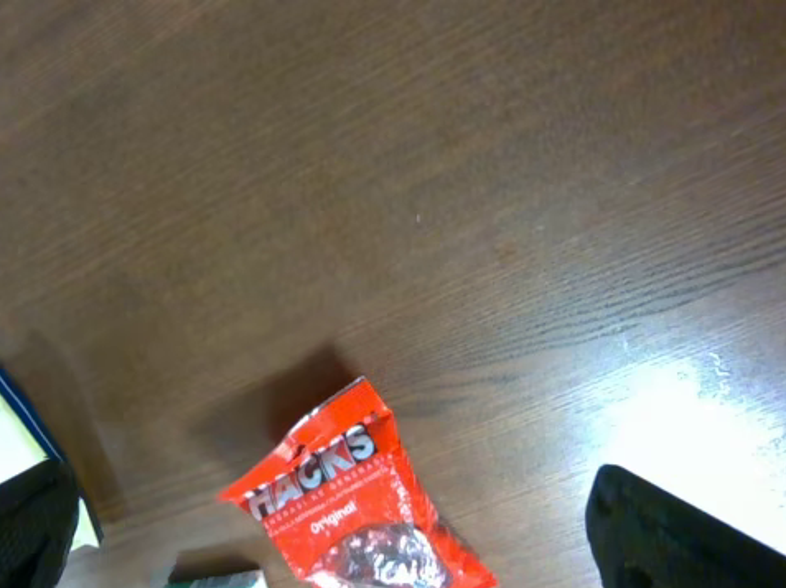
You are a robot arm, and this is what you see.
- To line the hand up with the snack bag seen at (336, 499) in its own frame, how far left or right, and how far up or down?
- 0.1 inches right, then 6.6 inches down.
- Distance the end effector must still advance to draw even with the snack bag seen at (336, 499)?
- Approximately 6.4 inches.
